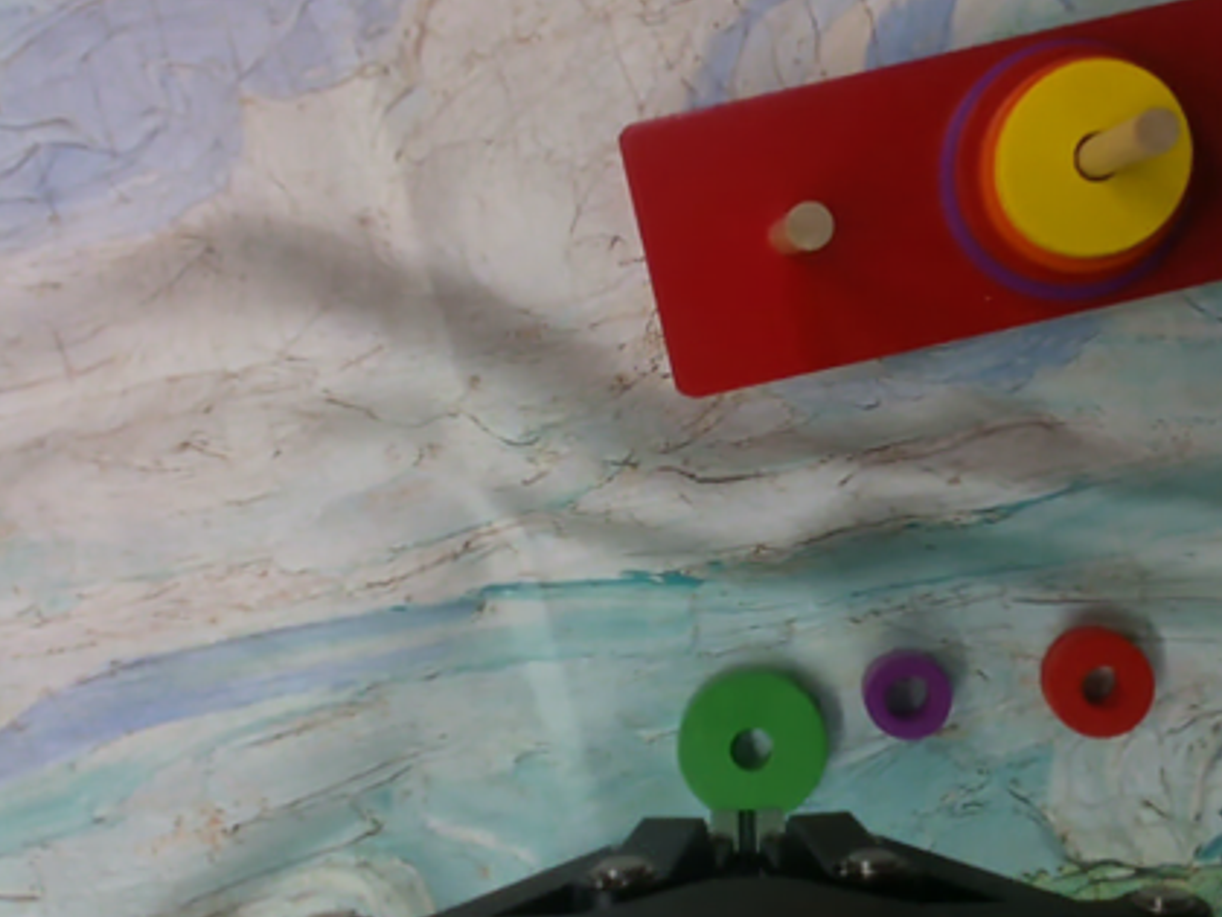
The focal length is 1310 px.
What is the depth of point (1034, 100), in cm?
25.1
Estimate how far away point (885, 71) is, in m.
0.278
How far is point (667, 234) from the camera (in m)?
0.280
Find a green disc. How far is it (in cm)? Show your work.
Pixel: (752, 772)
Endpoints: (679, 740), (827, 740)
Size in the image = 827 - 679 = 148 px
Physical size ≈ 3.3 cm
Depth = focal length · physical size / size in the image = 1310 · 3.3 / 148 = 29.2 cm
